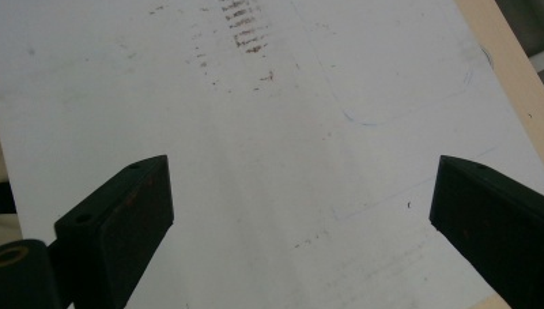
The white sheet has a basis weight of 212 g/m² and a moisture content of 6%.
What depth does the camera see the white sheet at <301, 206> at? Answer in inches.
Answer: 11 in
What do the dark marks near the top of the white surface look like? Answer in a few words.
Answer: A row of short brown smudges
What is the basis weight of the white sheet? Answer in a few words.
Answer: 212 g/m²
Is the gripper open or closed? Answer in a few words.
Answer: It is open
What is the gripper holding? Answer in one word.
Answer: Nothing
